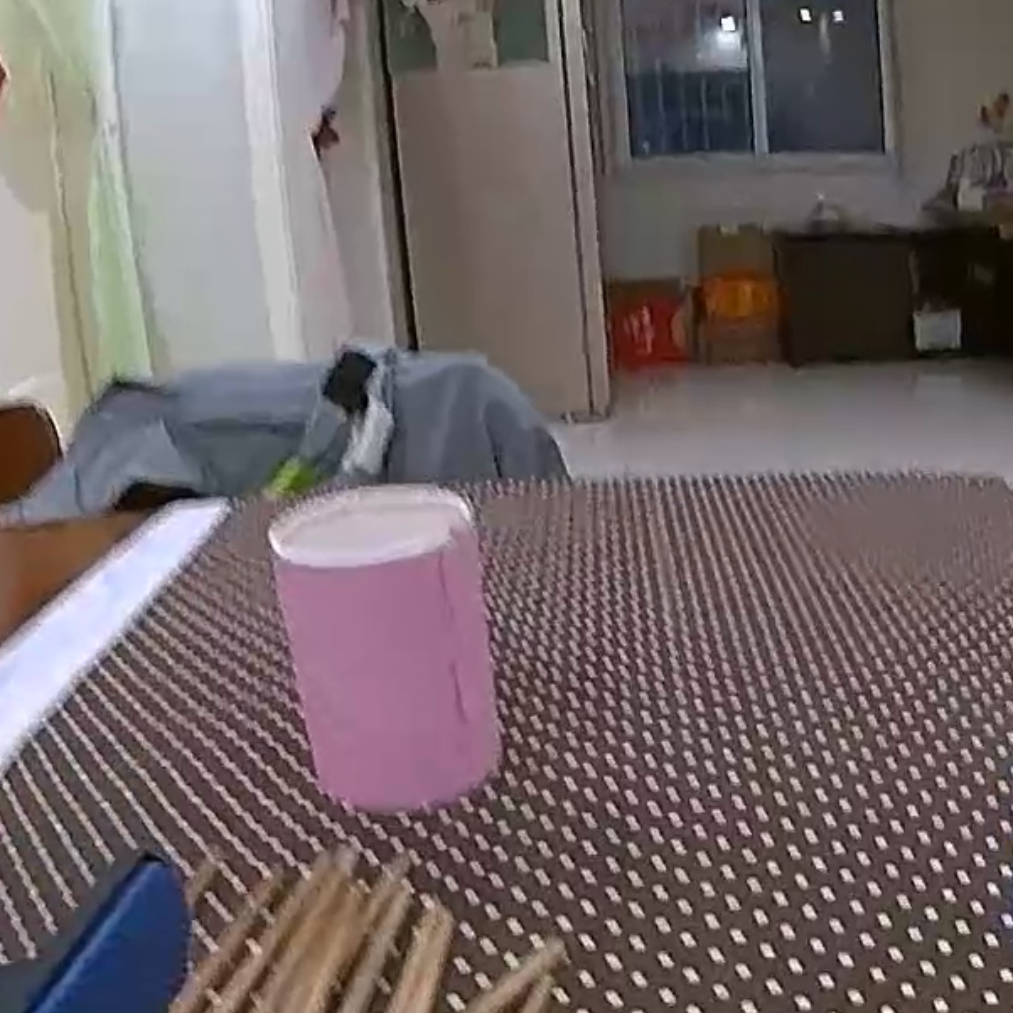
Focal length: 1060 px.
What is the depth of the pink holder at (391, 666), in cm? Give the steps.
Real size ≈ 7.9 cm
Edge pixels: (292, 666), (490, 633)
Size in the image = √((490 − 292)² + (666 − 633)²) = 201 px
Depth = focal length × real size / size in the image = 1060 × 7.9 / 201 = 41.7 cm
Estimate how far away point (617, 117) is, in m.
4.323
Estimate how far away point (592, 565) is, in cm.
65.5
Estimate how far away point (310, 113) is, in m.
2.660
